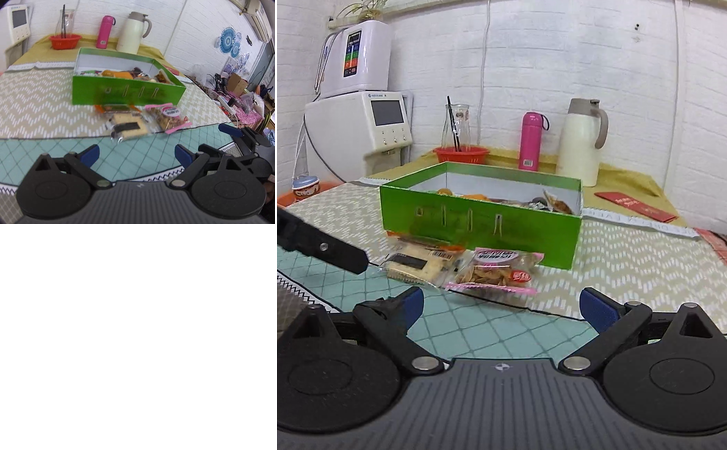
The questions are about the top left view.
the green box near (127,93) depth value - 271 mm
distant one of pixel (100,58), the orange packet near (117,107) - Pixel (100,58)
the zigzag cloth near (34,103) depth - 202 mm
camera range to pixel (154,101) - 317 mm
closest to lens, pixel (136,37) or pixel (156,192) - Pixel (156,192)
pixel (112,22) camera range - 556 mm
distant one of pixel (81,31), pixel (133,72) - Pixel (81,31)
